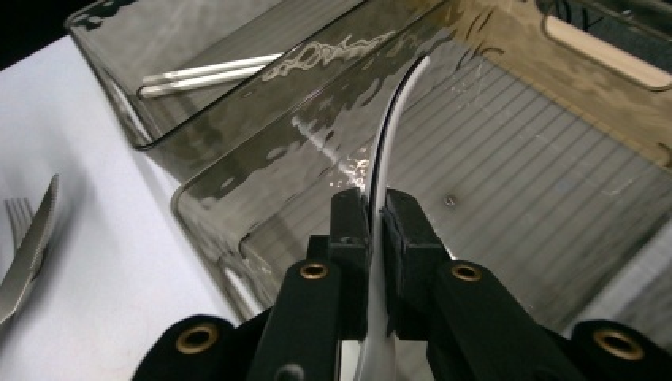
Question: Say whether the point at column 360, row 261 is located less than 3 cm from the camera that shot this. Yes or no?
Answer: No.

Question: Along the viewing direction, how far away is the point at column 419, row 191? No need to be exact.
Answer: 23 cm.

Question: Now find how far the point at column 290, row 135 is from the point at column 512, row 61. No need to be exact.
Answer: 18 cm.

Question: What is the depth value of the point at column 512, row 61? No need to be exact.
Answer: 26 cm.

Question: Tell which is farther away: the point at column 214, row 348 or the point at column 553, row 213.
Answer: The point at column 553, row 213.

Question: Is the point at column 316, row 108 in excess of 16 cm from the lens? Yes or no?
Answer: Yes.

